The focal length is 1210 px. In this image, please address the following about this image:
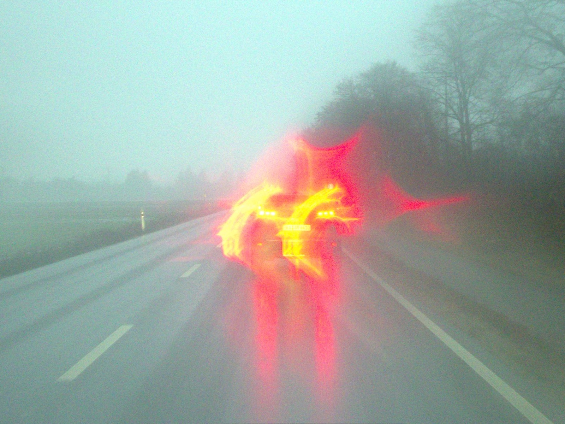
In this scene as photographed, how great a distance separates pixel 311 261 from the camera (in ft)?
73.6

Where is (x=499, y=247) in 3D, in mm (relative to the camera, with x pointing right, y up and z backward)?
(6446, -1041, -35782)

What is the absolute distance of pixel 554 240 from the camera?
2962cm

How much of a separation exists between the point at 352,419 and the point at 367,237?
1398 cm

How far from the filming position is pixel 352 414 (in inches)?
329

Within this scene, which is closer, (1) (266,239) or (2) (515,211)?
(1) (266,239)

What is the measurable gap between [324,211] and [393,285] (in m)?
2.80

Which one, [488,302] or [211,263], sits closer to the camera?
[488,302]

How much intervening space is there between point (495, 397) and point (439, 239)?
34974mm

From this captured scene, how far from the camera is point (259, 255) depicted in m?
22.1

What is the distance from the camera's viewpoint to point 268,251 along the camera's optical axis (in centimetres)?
2214

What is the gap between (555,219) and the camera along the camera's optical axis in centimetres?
2929

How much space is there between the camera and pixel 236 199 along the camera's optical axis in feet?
72.6

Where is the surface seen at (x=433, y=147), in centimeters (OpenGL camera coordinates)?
(712, 301, -5695)

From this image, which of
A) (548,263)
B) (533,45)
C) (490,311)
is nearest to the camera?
(490,311)

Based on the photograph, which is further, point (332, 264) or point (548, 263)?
point (548, 263)

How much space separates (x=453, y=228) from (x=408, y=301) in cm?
2831

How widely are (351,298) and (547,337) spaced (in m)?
8.21

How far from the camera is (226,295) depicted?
2205 centimetres

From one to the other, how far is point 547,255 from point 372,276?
9.04 metres

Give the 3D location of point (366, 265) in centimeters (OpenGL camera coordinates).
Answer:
(154, -98, -2212)

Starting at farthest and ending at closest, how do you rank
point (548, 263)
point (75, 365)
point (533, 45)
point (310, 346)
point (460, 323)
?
point (533, 45) > point (548, 263) > point (310, 346) > point (460, 323) > point (75, 365)

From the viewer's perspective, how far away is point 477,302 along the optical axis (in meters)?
18.3
